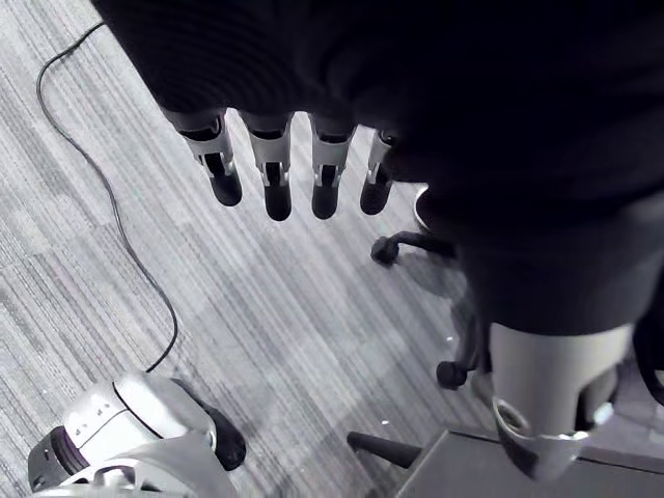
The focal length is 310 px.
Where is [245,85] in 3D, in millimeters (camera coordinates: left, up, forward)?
(21, 39, 71)

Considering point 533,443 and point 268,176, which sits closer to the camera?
point 533,443

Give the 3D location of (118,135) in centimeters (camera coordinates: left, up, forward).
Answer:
(41.1, 22.9, 58.4)

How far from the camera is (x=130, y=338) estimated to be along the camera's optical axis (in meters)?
0.531

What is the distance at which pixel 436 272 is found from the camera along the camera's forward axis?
2.608 ft

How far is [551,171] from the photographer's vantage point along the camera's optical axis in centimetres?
4.8

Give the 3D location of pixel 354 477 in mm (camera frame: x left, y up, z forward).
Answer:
(-27, -430, 620)

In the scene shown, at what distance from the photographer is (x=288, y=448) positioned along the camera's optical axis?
1.928 ft

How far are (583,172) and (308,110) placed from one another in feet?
0.210

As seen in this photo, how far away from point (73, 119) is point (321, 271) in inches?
20.91

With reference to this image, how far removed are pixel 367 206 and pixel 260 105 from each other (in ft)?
0.372

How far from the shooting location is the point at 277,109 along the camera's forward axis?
0.082 m

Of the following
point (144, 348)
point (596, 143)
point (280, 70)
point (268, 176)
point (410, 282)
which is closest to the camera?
point (596, 143)

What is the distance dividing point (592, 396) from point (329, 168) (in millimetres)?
132

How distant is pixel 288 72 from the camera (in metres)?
0.063

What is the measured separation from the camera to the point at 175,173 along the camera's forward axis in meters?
0.606

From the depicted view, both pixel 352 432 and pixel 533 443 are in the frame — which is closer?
pixel 533 443

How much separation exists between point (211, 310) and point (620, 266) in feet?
2.000

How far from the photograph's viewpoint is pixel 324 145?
0.143 m

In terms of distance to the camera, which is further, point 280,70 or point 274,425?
point 274,425

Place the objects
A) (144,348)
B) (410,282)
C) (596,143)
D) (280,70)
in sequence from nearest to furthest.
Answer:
(596,143) → (280,70) → (144,348) → (410,282)

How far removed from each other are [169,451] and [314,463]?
1.477 ft

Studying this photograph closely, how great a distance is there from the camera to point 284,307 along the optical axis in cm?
63.6
